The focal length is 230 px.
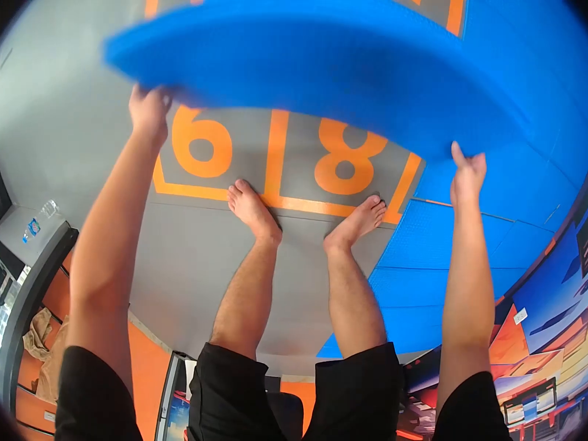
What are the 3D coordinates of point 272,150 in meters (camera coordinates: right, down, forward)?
(-0.056, -0.179, 0.560)

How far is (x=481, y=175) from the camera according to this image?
11.53 inches

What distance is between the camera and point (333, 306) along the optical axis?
1.693 ft

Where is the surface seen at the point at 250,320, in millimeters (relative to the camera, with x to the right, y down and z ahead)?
(-94, 214, 444)

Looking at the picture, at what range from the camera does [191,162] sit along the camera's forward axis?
23.26 inches

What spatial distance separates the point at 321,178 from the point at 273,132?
0.176 metres

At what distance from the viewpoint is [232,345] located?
14.95 inches

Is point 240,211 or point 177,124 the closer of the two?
point 177,124

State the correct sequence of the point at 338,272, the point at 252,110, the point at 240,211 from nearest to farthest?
1. the point at 252,110
2. the point at 338,272
3. the point at 240,211

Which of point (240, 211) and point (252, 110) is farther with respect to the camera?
point (240, 211)

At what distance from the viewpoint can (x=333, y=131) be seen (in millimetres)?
512

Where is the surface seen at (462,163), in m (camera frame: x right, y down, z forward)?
(0.295, -0.100, 0.306)

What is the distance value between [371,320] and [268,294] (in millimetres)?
257

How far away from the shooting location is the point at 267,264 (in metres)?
0.580

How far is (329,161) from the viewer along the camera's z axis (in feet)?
1.842

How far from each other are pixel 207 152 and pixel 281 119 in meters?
0.221

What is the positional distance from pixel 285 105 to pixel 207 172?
0.969 ft

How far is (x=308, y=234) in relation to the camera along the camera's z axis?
1483 millimetres

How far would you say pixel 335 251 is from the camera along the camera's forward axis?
64.3cm

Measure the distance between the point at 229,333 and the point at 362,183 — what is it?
1.642 ft

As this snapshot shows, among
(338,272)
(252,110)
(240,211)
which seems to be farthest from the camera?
(240,211)

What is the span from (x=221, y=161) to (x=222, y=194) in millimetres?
110

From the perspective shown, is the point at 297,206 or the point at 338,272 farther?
the point at 297,206
